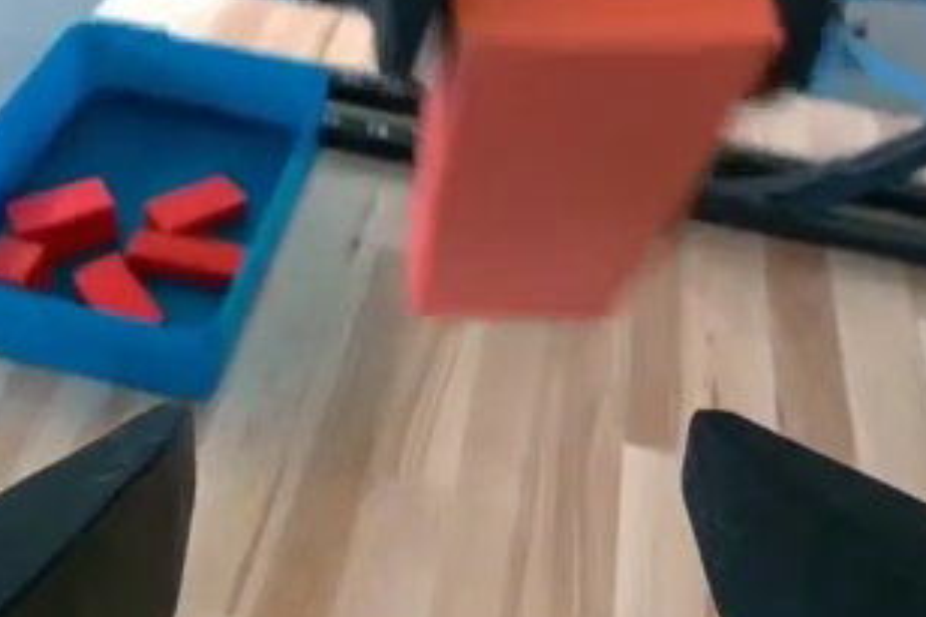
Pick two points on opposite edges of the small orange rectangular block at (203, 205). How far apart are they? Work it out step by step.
Real size ≈ 6.2 cm
Edge pixels: (150, 223), (241, 193)
Size in the image = √((241 - 150)² + (223 - 193)²) = 96 px
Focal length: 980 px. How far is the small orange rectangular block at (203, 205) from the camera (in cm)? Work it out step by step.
Distance from the camera = focal length · real size / size in the image = 980 · 6.2 / 96 = 63.3 cm
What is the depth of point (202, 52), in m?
0.674
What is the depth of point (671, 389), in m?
0.569
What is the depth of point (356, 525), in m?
0.492
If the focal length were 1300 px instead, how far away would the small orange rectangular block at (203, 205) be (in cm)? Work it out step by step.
Distance from the camera = focal length · real size / size in the image = 1300 · 6.2 / 96 = 84.0 cm
